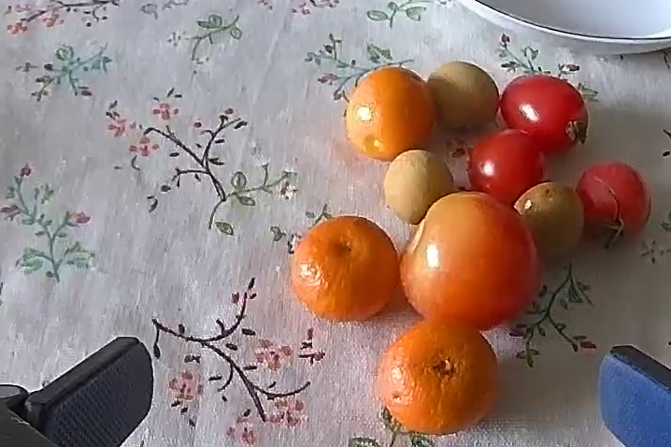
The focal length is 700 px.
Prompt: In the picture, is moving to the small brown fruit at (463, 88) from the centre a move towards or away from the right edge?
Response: towards

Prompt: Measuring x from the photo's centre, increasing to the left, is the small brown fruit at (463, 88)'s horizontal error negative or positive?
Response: negative

